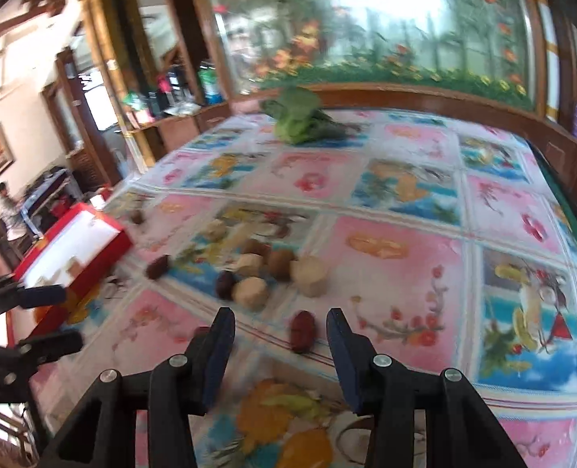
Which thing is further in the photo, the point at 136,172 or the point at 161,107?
the point at 136,172

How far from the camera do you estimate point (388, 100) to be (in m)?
0.983

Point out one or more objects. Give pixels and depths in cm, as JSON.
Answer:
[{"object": "wrinkled dark-red date", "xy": [301, 331], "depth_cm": 14.5}, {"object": "fruit-patterned plastic tablecloth", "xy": [403, 259], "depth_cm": 18.8}]

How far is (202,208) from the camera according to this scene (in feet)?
1.023

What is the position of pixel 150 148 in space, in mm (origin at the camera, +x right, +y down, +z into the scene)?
(-1224, -791, 1871)

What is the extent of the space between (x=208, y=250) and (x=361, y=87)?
3.715ft

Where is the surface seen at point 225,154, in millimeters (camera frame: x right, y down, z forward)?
(-121, -157, 455)

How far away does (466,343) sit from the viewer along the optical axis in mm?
122

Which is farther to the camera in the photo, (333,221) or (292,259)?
(333,221)

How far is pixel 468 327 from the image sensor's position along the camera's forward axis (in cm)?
13.0

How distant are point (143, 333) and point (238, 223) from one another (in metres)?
0.151

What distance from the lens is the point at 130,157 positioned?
1.937 m

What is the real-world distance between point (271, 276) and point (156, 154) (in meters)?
2.247

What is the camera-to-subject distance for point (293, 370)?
13.9cm

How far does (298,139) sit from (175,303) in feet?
1.095

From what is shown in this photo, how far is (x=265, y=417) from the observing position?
11.6cm

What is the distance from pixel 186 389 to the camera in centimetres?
5.9

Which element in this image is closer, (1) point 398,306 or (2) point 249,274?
(1) point 398,306
